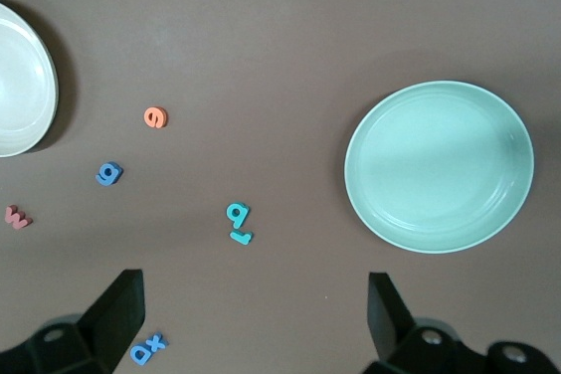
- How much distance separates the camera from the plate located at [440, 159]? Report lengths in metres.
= 0.436
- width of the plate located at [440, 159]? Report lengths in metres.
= 0.197
